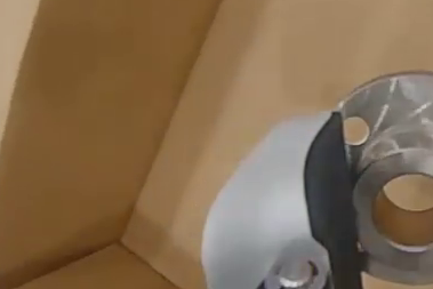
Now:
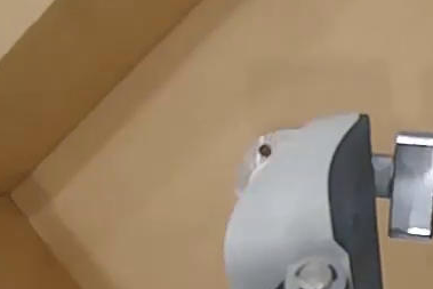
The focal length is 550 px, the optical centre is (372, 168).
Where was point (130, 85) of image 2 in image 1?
[217, 52]
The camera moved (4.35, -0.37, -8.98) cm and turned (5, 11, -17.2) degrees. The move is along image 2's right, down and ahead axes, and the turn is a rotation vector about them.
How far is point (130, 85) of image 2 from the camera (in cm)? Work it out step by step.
Same point in image 1: (217, 52)
Lens distortion: small
With the camera's turn undone = (217, 52) rotated by (-5, -11, 17.2) degrees = (138, 36)
Shift in y = 36 - 85 = -49 px
Pixels from centre = 36 - 168 = -132 px
Depth = (focal length * move down - pixels from centre * move ahead) / shift = (550 * (-0.37) - (-132) * (-8.98)) / (-49) = (-203.5 - 1185.36) / (-49) = -1388.86 / (-49) = 28.3 cm
